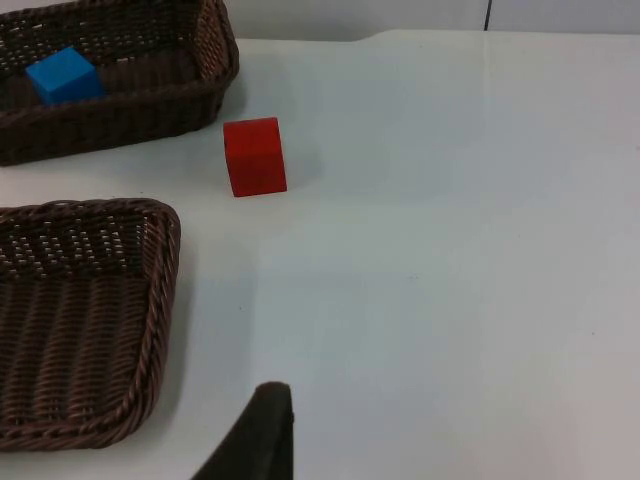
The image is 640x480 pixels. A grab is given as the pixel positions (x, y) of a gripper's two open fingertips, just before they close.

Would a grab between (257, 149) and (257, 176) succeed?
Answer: No

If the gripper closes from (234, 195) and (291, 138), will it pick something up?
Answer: Yes

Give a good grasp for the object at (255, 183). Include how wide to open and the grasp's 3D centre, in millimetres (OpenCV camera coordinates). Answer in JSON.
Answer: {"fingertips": [[217, 167], [294, 158]], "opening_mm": 71, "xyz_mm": [-57, -87, 559]}

